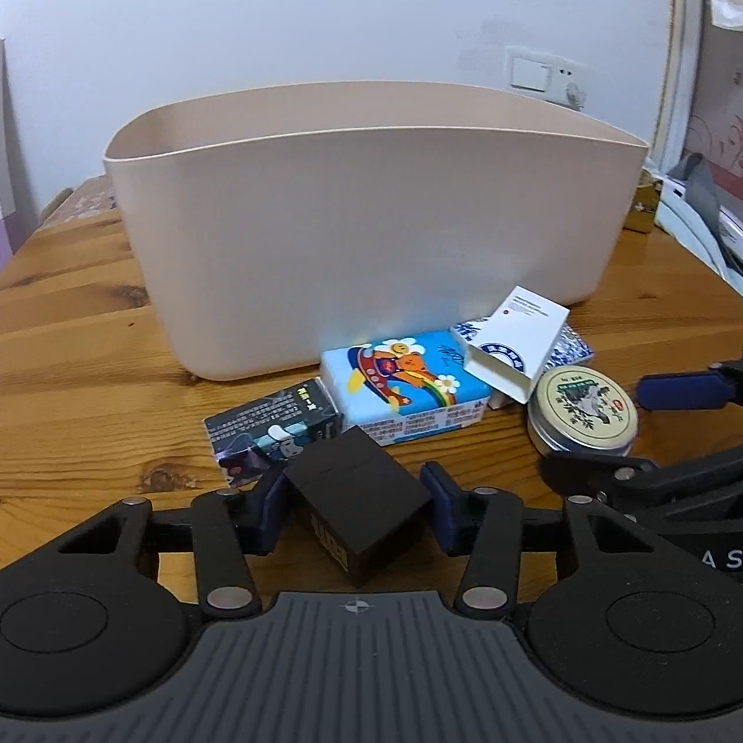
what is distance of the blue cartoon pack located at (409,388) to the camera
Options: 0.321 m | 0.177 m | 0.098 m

0.177 m

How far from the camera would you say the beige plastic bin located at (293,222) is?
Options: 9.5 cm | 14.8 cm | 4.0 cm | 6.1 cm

14.8 cm

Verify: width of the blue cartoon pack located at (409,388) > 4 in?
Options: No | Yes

No

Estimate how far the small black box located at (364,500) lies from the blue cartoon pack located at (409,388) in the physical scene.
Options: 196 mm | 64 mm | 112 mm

64 mm

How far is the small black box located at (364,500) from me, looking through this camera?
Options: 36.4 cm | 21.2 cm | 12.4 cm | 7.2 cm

12.4 cm

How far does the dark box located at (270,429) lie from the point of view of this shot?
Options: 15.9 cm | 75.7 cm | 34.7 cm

15.9 cm

